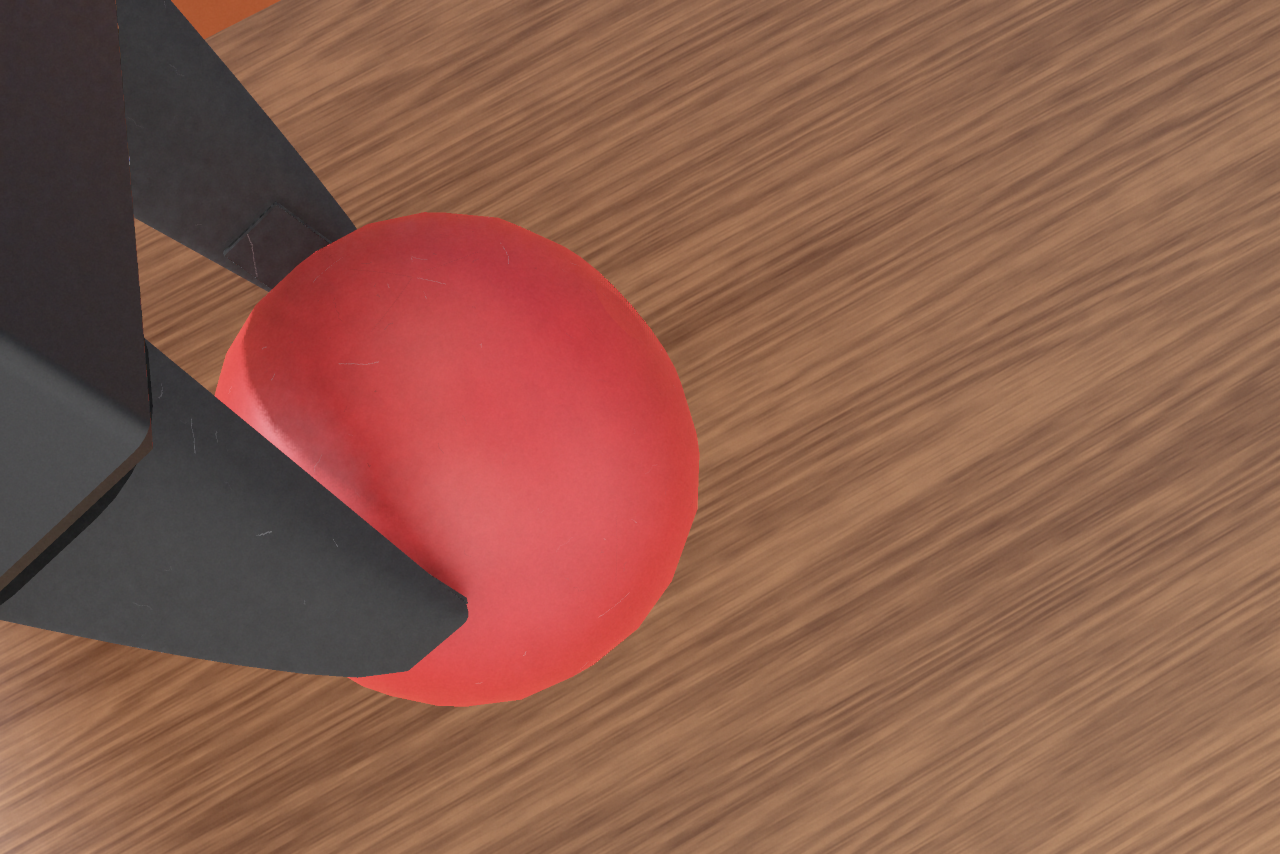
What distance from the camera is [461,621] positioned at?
0.296 meters

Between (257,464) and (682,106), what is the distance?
1053mm

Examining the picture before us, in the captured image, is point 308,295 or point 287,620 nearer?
point 287,620

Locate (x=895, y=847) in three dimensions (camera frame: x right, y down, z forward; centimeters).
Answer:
(13.3, 21.9, 115.1)

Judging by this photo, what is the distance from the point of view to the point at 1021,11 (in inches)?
51.45

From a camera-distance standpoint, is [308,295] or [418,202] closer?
[308,295]

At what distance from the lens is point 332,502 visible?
275 millimetres

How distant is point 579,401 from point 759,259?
0.964 metres

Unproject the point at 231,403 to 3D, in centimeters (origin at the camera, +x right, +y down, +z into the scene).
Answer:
(-5.8, -0.3, 31.3)

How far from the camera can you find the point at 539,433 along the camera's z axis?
0.299 meters

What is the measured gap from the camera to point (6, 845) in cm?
116.5

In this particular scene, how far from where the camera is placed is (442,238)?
0.315 metres

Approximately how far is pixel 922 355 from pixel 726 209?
142mm

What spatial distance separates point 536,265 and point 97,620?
0.297 ft

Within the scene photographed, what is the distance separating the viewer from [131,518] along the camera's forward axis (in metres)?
0.241

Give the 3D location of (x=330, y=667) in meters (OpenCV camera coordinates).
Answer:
(-0.040, 0.031, 0.283)

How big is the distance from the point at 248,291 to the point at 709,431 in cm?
27.7

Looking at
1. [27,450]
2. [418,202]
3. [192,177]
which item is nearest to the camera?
[27,450]

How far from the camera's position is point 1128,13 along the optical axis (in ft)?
4.280

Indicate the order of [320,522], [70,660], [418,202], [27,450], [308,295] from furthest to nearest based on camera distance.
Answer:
[418,202] → [70,660] → [308,295] → [320,522] → [27,450]

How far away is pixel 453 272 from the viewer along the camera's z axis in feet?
1.010

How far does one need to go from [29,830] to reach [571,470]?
37.15 inches
